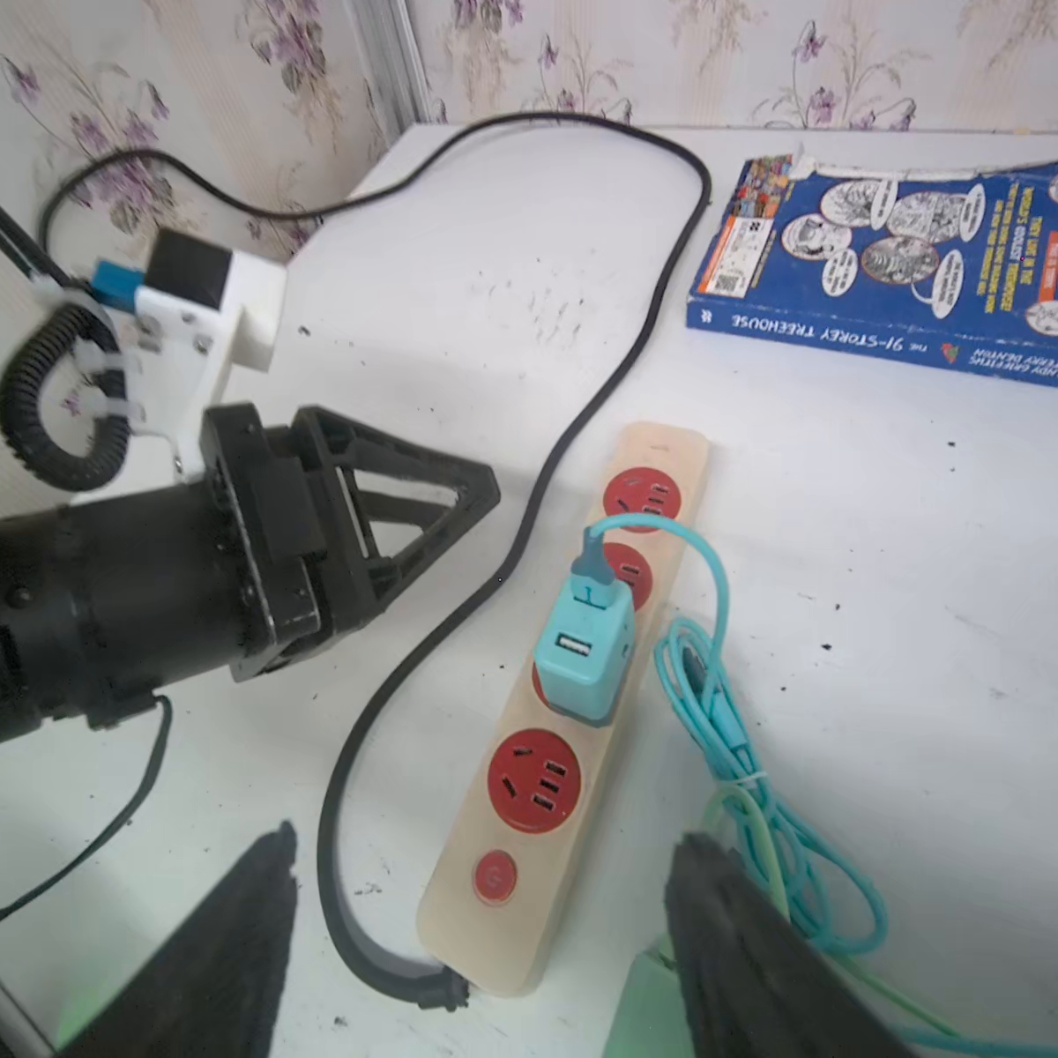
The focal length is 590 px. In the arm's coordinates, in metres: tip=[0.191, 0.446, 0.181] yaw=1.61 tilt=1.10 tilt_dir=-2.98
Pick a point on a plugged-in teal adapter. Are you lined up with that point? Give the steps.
Plugged-in teal adapter: at (585, 641)
Spot straight below the gripper: (578, 937)
Gap right in the image ~ 0.018 m
Gap up in the image ~ 0.078 m
Image right, in the arm's axes = (cos(yaw), sin(yaw)) = (cos(1.61), sin(1.61)) = (-0.039, 0.999)
Image up, in the arm's axes = (-sin(yaw), cos(yaw)) = (-0.999, -0.039)
Move = gap right * image right + gap up * image up = 0.018 * (-0.039, 0.999) + 0.078 * (-0.999, -0.039) = (-0.079, 0.015) m
Target = tip + move = (0.191, 0.446) + (-0.079, 0.015) = (0.112, 0.461) m
Distance to move = sqrt((-0.079)**2 + 0.015**2) = 0.080 m
Lined up (within 0.02 m)? 0.080 >= 0.02, so no
